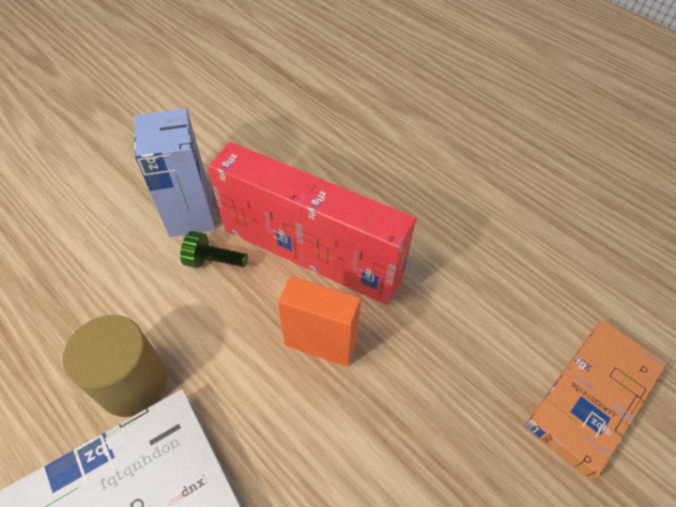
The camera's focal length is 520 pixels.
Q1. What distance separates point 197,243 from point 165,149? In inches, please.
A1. 3.1 inches

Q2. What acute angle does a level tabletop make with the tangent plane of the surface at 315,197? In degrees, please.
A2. 0 deg

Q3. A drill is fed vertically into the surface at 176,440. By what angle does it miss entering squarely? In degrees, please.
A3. 0 deg

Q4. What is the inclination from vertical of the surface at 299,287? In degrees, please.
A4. 90 deg

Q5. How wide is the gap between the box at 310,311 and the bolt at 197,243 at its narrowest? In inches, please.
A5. 2.3 inches

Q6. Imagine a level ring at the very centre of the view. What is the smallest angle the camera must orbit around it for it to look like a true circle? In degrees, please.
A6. 34 deg

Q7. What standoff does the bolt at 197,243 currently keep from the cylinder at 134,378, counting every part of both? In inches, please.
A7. 2.8 inches

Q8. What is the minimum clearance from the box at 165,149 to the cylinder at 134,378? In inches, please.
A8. 4.1 inches

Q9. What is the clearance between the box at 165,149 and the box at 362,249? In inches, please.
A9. 0.3 inches

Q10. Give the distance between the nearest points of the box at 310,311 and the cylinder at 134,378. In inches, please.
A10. 3.4 inches

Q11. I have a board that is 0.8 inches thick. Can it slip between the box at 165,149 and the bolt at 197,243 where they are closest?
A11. no

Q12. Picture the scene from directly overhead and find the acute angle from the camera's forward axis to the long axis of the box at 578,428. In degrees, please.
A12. 42 deg

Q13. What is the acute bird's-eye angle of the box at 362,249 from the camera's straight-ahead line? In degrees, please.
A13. 64 deg

